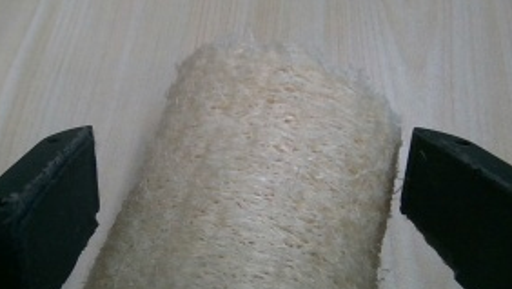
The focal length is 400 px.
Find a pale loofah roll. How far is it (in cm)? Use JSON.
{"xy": [238, 260], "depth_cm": 7.0}
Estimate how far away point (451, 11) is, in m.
0.17
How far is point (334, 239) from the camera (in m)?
0.08
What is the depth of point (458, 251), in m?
0.08
